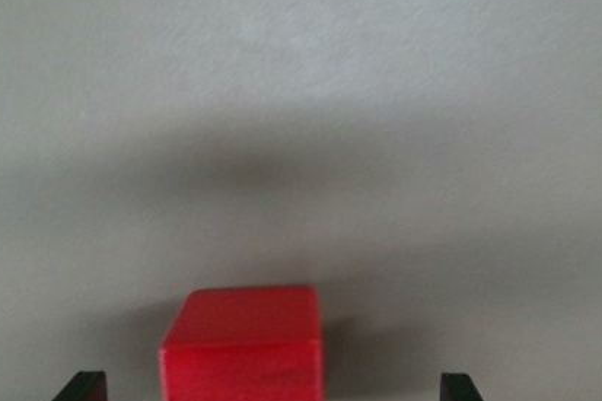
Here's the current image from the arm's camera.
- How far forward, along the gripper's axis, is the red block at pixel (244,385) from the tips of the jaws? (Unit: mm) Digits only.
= 14
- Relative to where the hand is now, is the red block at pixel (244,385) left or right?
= left
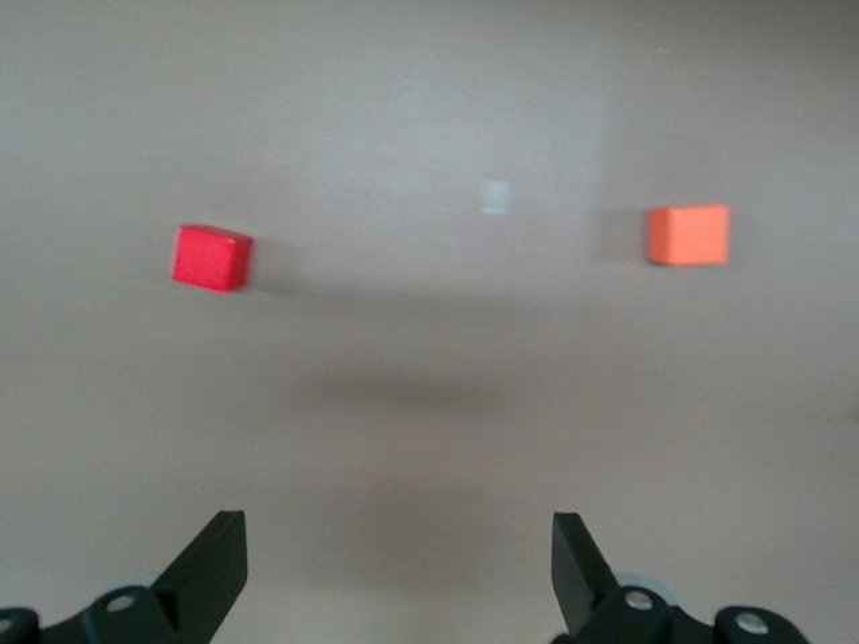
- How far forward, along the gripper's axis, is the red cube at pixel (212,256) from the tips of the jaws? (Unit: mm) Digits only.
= 296
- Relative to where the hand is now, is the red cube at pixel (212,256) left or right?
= left
